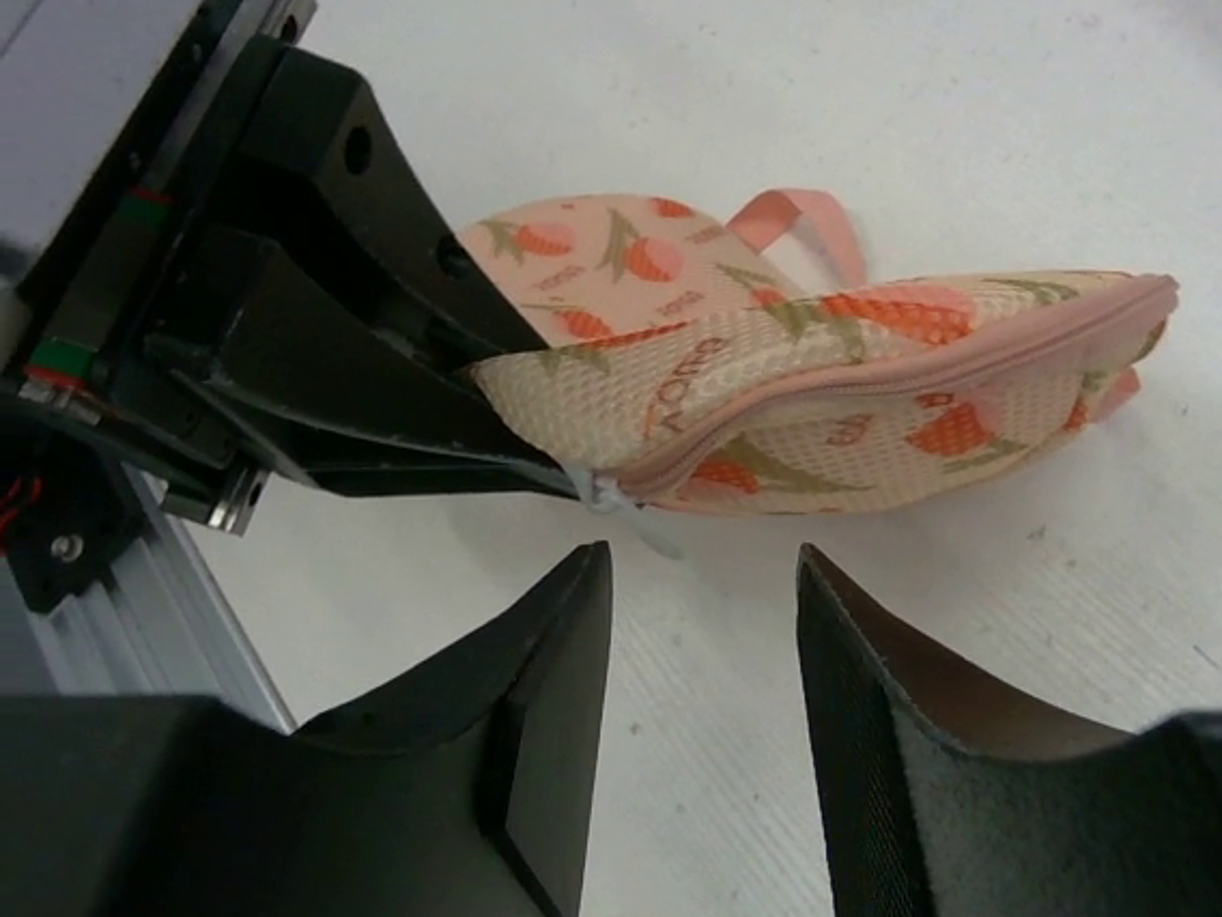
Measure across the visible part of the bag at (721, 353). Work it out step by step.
True size ≈ 13.8 cm
Edge pixels: (482, 361), (1155, 340)
Size in pixels = √((1155 − 482)² + (361 − 340)²) = 673 px
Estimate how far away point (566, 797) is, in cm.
10.1
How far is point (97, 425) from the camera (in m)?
0.13
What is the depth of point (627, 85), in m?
0.40
